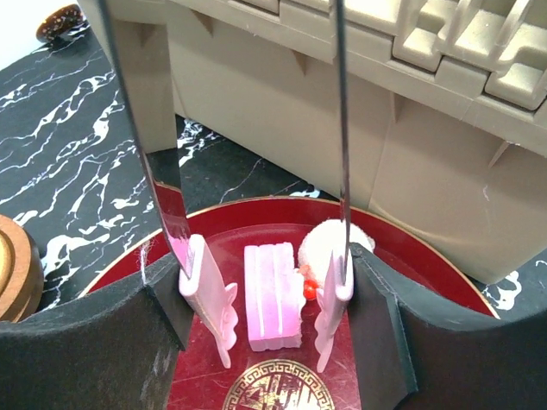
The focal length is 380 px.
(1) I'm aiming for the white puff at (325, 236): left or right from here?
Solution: right
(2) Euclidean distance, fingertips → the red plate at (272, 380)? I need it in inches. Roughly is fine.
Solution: 5
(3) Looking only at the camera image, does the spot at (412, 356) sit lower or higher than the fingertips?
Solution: lower
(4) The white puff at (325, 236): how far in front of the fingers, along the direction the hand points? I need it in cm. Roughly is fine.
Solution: 7
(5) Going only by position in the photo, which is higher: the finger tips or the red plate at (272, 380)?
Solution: the finger tips
